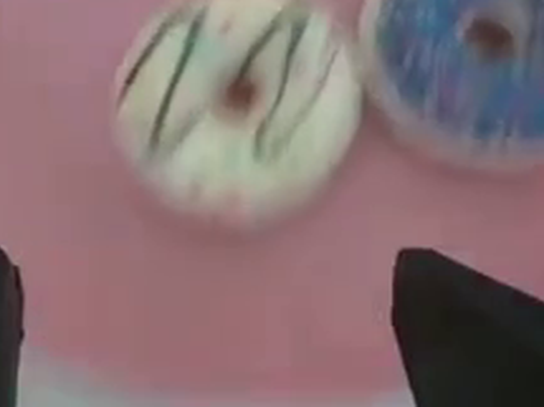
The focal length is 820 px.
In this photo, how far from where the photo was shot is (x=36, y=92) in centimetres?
15.8

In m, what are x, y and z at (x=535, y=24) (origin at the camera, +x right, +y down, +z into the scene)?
(0.047, -0.033, 0.157)

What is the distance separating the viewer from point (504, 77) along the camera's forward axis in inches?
6.14

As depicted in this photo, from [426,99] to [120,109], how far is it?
0.06 metres

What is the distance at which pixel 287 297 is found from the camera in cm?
15.4

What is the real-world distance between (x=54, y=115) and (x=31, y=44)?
0.054 feet

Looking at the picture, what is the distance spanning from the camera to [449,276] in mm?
101

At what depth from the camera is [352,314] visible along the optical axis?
15.4cm

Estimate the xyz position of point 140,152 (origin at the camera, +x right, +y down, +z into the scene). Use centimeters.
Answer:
(-2.5, -0.9, 15.4)

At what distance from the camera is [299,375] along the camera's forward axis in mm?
155

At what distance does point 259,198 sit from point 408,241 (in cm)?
2.8

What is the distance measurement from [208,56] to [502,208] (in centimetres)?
5.9

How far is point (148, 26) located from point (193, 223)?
40 mm

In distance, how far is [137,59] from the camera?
0.16 meters

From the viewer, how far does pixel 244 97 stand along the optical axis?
0.15m

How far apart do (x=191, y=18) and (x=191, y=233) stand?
4.1cm

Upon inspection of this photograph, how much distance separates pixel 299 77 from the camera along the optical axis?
0.15 metres

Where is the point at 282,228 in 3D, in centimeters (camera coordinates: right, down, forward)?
(0.1, 0.4, 15.4)
